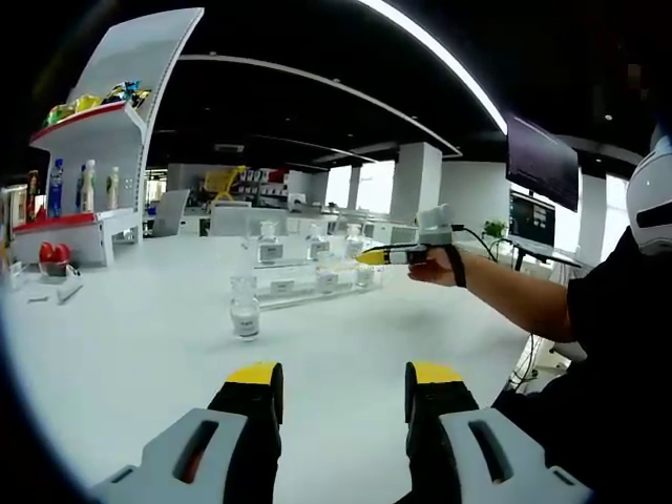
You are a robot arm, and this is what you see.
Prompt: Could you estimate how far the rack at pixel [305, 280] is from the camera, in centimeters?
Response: 44.5 centimeters.

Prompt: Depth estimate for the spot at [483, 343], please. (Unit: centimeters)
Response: 32.6 centimeters.

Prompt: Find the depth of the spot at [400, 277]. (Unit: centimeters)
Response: 69.3 centimeters.

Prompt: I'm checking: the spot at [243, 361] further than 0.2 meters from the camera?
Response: Yes.

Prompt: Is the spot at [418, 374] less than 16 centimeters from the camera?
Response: Yes.

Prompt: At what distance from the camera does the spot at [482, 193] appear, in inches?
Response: 162.2 inches.

